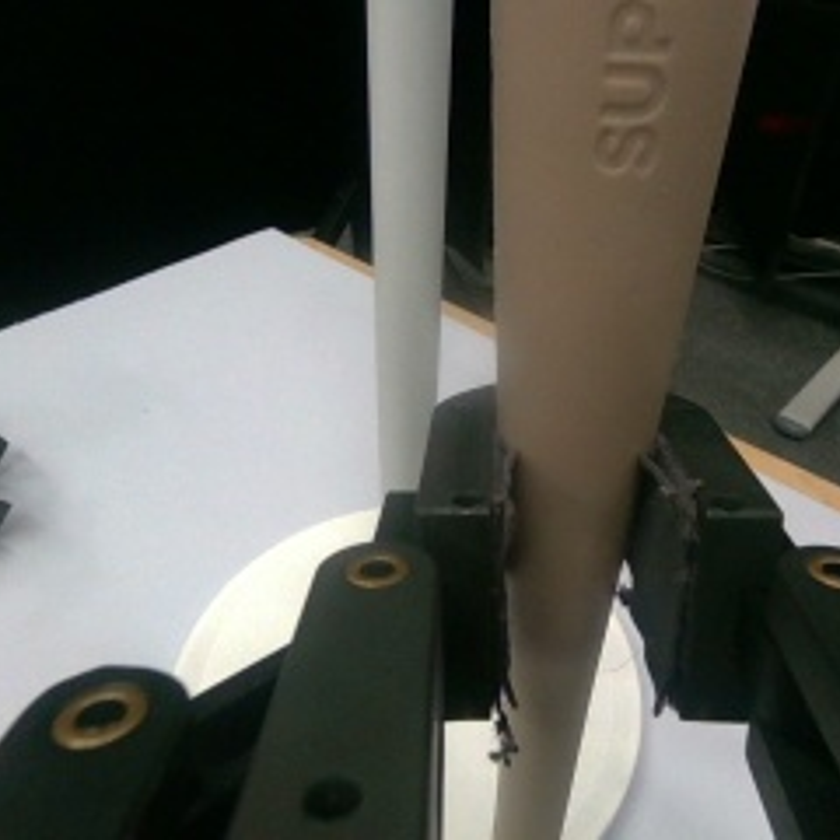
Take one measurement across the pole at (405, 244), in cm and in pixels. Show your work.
Actual span ≈ 2.0 cm
Edges: (372, 244), (442, 244)
Span in pixels = 442 − 372 = 70 px
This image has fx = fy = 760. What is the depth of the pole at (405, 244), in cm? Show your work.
Depth = focal length × actual span ÷ span in pixels = 760 × 2.0 ÷ 70 = 21.7 cm
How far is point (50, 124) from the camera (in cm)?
143.3
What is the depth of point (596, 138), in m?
0.06
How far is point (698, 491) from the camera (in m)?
0.08
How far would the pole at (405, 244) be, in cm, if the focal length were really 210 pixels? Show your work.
Depth = focal length × actual span ÷ span in pixels = 210 × 2.0 ÷ 70 = 6.0 cm
